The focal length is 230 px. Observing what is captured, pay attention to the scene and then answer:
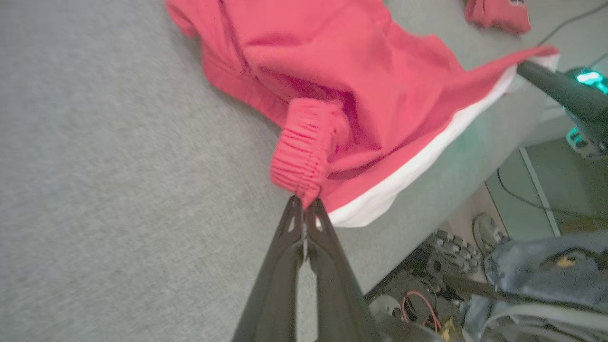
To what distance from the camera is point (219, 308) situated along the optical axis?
148 mm

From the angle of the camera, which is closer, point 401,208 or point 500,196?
point 401,208

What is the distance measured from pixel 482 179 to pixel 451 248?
0.779ft

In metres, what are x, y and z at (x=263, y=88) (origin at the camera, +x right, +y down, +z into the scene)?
(-0.026, -0.060, 0.150)

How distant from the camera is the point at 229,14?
5.23 inches

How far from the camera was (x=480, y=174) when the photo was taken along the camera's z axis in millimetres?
318

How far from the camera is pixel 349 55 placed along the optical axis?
12.9 centimetres

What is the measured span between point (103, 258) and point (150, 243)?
24 mm

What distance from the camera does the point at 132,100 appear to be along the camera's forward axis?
5.43 inches

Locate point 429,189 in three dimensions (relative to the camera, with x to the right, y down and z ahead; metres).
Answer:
(0.138, 0.010, 0.255)

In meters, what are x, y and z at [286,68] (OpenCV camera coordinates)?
(-0.009, -0.061, 0.125)

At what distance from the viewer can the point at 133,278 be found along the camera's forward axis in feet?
0.421

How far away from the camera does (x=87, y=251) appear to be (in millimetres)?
120

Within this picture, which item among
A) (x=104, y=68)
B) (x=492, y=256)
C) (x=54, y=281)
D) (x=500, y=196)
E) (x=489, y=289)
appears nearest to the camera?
(x=54, y=281)

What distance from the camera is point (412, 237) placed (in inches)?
9.58

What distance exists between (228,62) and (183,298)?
146 mm

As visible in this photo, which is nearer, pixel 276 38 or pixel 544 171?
pixel 276 38

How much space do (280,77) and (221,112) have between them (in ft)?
0.167

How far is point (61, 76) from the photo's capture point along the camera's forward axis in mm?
125

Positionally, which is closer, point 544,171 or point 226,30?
point 226,30

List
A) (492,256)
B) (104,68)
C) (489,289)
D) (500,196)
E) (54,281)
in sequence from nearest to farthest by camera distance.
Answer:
(54,281) → (104,68) → (489,289) → (492,256) → (500,196)

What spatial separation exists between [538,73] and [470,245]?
1.392 ft
